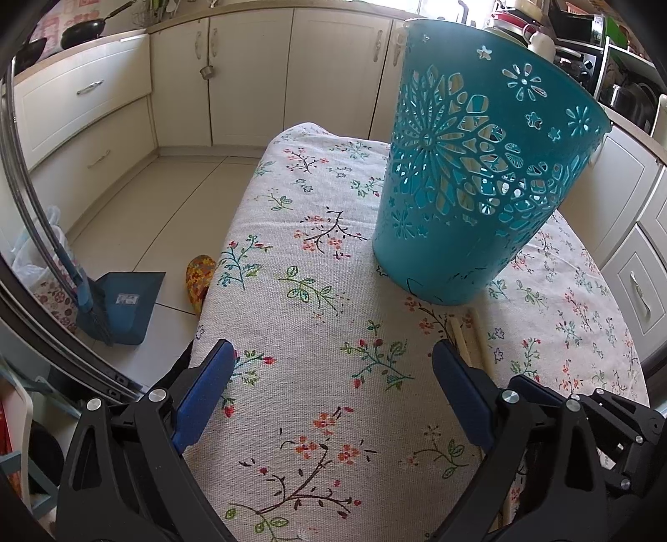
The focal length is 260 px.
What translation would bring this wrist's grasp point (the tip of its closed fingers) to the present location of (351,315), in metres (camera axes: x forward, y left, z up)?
(0.020, -0.012, 0.008)

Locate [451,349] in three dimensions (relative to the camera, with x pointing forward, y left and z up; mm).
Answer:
(98, -51, -34)

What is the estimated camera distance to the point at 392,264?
0.554 feet

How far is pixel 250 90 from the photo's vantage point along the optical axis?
0.839 metres

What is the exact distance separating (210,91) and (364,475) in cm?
127.5

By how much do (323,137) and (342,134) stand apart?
2.566ft

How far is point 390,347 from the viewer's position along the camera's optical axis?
14.0 cm

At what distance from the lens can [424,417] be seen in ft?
0.372

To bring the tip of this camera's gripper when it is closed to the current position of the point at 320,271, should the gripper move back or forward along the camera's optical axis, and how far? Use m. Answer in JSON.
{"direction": "forward", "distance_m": 0.038}

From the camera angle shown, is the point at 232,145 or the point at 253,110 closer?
the point at 253,110

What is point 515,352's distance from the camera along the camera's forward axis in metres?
0.144

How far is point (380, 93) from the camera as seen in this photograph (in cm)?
81.6

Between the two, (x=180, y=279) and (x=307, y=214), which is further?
(x=180, y=279)

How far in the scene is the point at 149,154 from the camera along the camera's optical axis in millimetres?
1004

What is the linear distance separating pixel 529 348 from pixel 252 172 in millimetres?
1122

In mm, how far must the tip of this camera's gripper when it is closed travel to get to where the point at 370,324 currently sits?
29

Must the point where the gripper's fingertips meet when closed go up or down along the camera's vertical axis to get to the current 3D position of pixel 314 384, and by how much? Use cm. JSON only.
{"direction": "down", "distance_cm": 2.2}

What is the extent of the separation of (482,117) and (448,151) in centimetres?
2.4

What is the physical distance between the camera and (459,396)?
3.16 inches

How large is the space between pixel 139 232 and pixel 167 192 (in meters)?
0.254

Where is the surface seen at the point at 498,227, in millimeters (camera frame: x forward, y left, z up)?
(106, -82, 21)

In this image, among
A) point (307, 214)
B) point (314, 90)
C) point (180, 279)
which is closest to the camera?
point (307, 214)

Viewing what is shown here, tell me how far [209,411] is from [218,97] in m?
1.211

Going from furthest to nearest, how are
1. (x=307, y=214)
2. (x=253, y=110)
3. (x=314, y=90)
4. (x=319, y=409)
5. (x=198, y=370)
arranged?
(x=253, y=110), (x=314, y=90), (x=307, y=214), (x=319, y=409), (x=198, y=370)

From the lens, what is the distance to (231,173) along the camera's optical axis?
3.308ft

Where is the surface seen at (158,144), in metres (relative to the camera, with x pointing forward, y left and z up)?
(1.027, 0.936, 0.680)

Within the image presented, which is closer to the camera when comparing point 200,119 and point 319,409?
point 319,409
